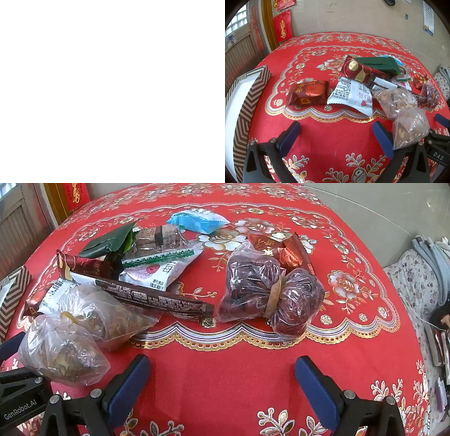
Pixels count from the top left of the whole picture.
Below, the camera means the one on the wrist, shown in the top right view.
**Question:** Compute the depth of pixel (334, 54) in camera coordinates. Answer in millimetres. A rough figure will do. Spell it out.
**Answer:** two hundred thirty-eight millimetres

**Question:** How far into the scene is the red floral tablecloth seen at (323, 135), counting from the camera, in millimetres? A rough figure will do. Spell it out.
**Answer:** one hundred seven millimetres

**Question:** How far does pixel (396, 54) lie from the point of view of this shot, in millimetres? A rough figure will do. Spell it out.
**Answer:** two hundred seventy-four millimetres

